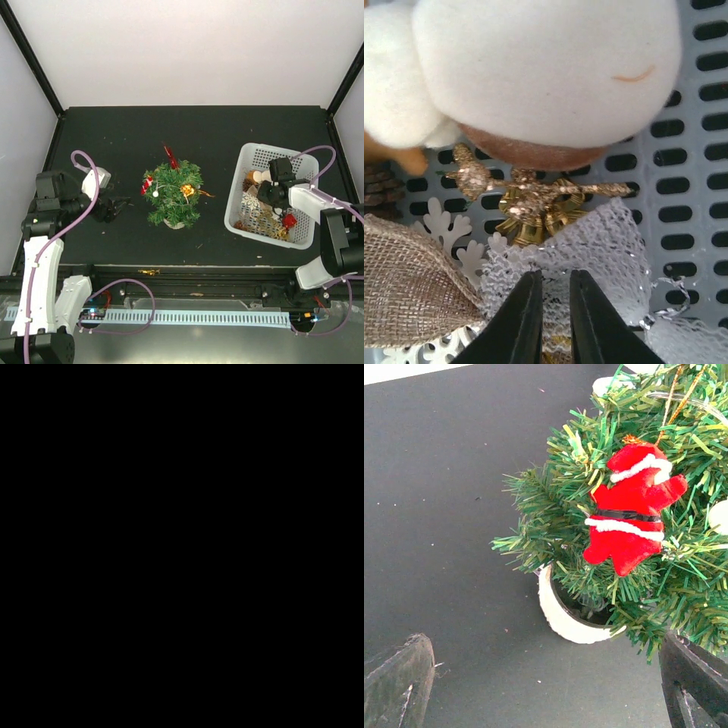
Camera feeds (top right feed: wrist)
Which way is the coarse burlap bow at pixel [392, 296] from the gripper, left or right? Left for the coarse burlap bow at pixel [392, 296].
